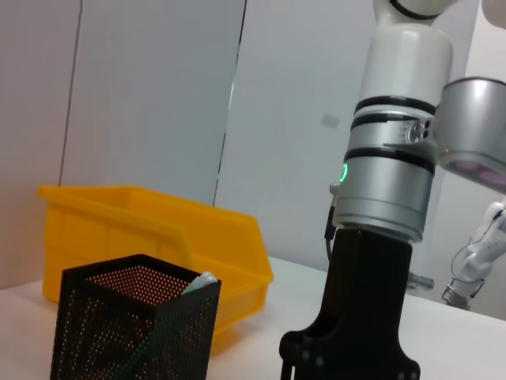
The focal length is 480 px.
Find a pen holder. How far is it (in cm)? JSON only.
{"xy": [134, 324], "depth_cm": 27.1}
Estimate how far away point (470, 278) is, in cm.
189.5
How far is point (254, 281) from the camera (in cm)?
51.1
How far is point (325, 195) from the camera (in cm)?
88.0
